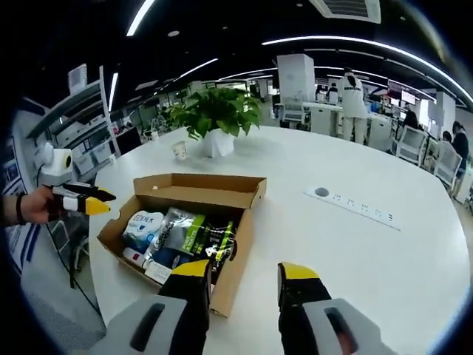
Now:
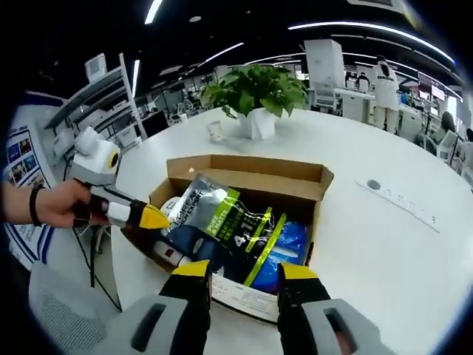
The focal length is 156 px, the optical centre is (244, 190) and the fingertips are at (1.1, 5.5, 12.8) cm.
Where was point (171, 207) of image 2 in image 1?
[137, 219]
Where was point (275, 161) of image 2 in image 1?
[223, 177]
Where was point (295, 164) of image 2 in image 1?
[240, 178]
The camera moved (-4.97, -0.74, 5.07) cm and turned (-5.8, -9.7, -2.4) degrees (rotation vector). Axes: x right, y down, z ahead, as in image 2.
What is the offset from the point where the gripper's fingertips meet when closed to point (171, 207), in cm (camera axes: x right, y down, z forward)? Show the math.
Match in image 1: (137, 219)
Lens distortion: too large to triangulate
Estimated depth ≈ 26.6 cm
Right of the camera ≈ -13.4 cm
Down from the camera ≈ 3.1 cm
Offset = (right, down, depth) - fingertips = (-13.4, 3.1, 26.6) - (1.1, 5.5, 12.8) = (-14.5, -2.4, 13.8) cm
Between the fingers? no
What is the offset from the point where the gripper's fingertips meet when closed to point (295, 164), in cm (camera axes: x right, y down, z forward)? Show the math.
Match in image 1: (240, 178)
Lens distortion: too large to triangulate
Estimated depth ≈ 32.8 cm
Right of the camera ≈ 11.4 cm
Down from the camera ≈ -5.8 cm
Offset = (right, down, depth) - fingertips = (11.4, -5.8, 32.8) - (1.1, 5.5, 12.8) = (10.3, -11.3, 20.0) cm
Between the fingers? no
